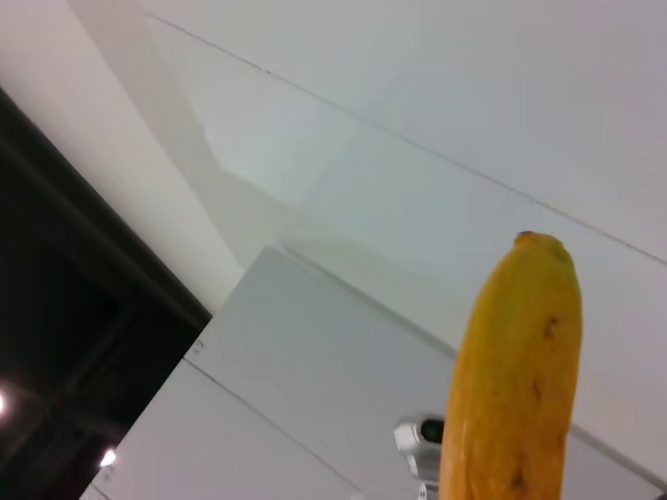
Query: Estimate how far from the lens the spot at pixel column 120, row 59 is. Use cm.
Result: 101.0
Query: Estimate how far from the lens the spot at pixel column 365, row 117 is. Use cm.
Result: 73.6
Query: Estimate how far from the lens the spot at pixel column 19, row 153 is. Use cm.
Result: 172.3
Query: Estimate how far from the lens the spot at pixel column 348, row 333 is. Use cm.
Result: 143.5
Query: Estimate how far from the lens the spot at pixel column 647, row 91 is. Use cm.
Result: 48.8
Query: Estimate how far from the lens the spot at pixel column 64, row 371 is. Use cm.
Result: 309.5
